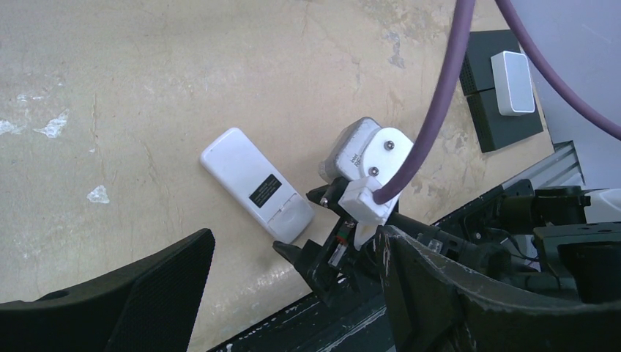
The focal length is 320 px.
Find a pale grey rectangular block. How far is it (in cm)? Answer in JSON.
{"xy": [512, 81], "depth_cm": 52.0}
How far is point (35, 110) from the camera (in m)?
0.271
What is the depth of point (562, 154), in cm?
64.8
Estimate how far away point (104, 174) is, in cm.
28.9
